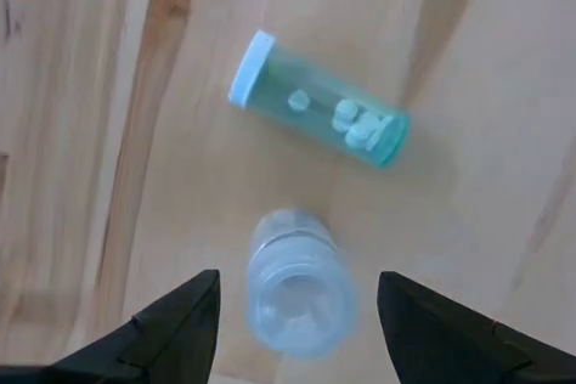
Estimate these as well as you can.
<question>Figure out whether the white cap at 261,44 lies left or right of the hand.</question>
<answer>Hmm, left.</answer>
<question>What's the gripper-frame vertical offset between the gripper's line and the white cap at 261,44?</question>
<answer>Jog 6.6 cm up.</answer>
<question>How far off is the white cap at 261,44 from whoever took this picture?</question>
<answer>Depth: 13.0 cm.</answer>
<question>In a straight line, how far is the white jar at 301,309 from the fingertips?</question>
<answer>Around 0.7 cm to the white jar at 301,309.</answer>
